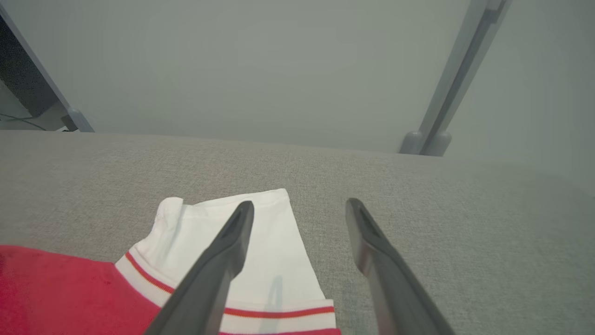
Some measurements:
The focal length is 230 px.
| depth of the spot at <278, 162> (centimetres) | 24 |
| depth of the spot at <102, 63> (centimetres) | 52 |
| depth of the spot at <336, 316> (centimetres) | 14 |
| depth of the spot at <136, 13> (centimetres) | 44 |
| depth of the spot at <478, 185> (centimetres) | 22 |
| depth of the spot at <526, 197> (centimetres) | 21 |
